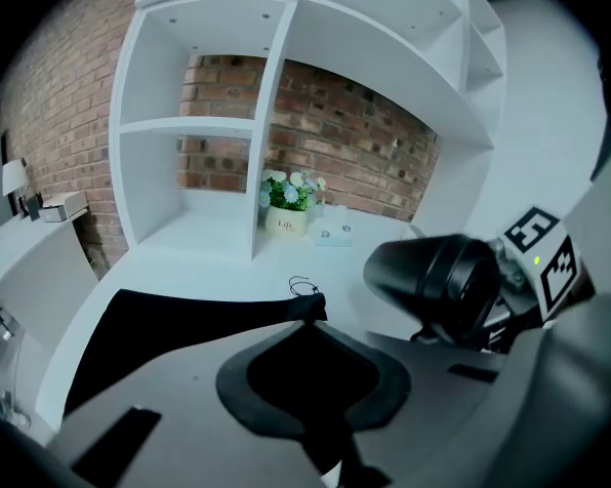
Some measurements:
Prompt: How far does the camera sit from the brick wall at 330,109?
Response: About 42.9 centimeters

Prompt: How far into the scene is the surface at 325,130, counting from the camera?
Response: About 46.8 centimeters

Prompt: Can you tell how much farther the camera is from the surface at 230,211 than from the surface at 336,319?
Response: About 22.7 centimeters

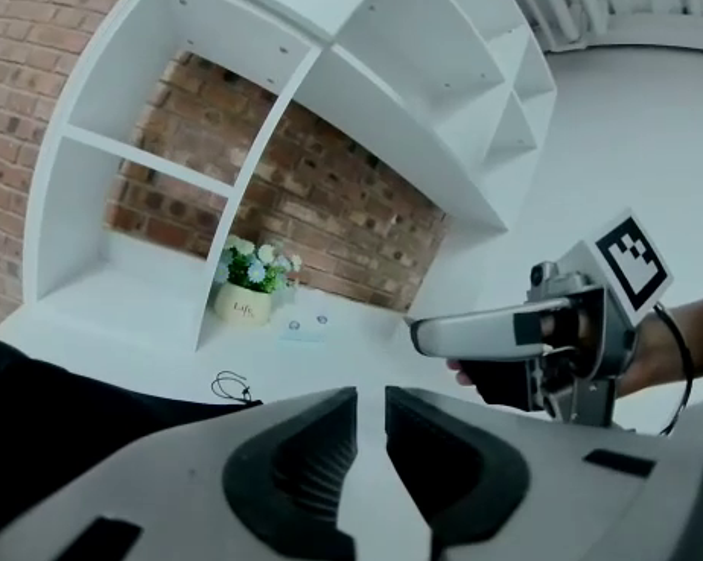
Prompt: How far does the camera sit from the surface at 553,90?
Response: About 53.2 centimeters

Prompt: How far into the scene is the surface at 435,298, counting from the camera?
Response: About 81.8 centimeters

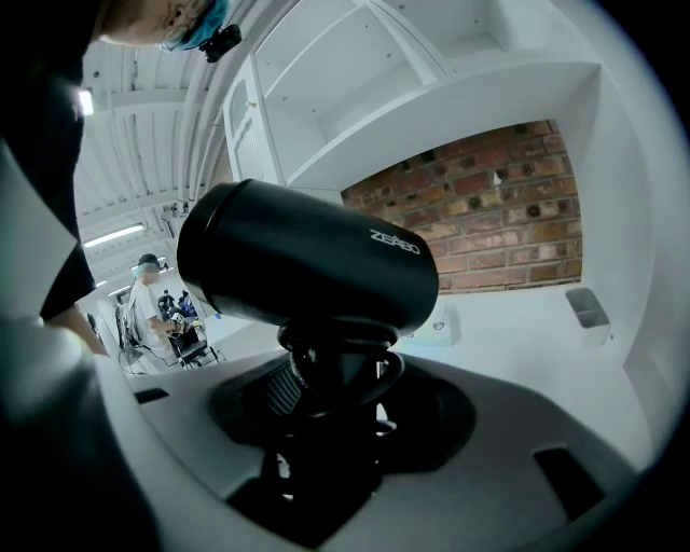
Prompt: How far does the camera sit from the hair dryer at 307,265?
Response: About 6.4 centimeters

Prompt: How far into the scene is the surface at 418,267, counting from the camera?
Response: About 8.1 centimeters

